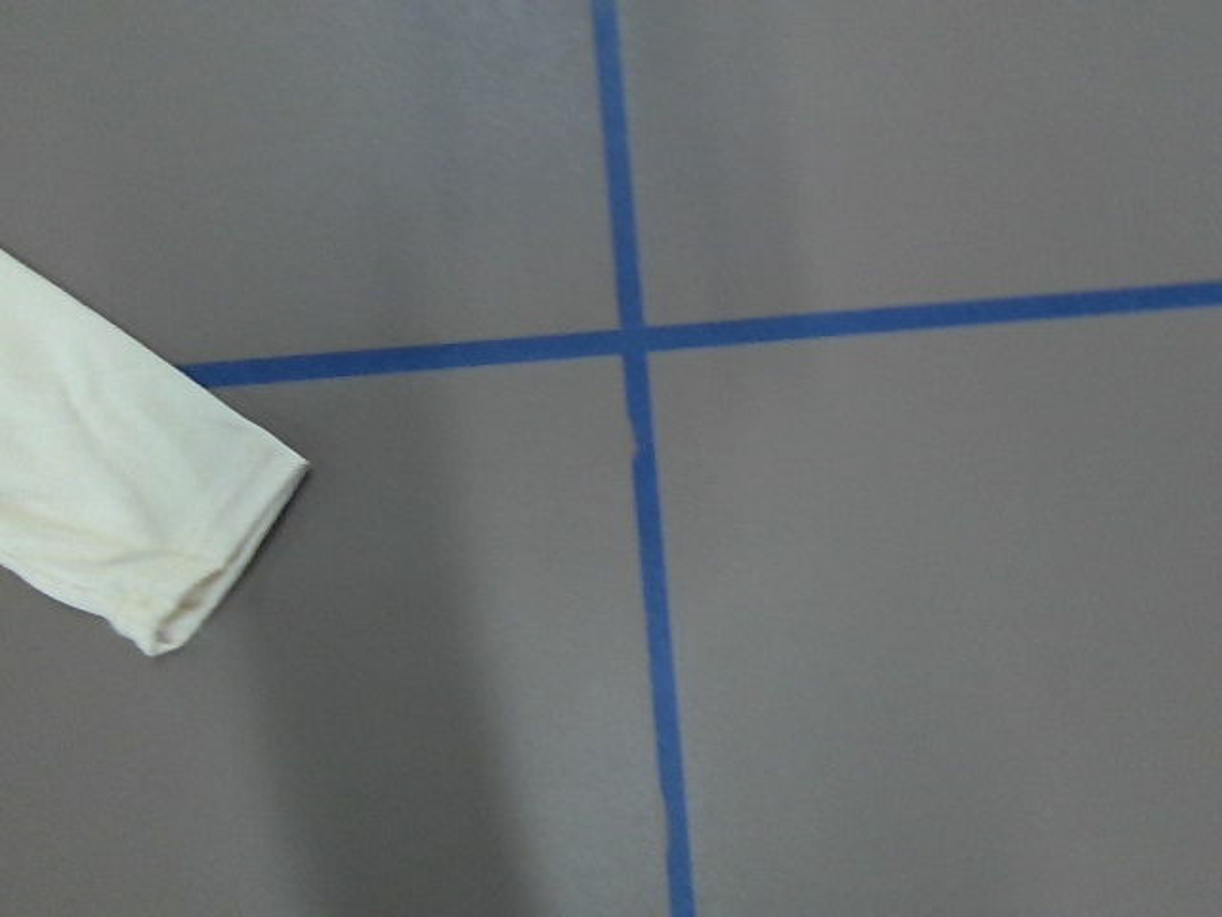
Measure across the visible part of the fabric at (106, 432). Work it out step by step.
True size ≈ 10.1 cm
Edges: (13, 570), (157, 358)
Size in pixels = √((157 − 13)² + (570 − 358)²) = 256 px
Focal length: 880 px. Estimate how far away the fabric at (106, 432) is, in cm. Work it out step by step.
Distance = focal length × true size / size in pixels = 880 × 10.1 / 256 = 34.7 cm
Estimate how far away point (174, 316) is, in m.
0.347
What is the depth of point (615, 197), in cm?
35.1
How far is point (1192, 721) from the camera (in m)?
0.364
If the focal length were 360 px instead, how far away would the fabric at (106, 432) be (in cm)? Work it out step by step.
Distance = focal length × true size / size in pixels = 360 × 10.1 / 256 = 14.2 cm
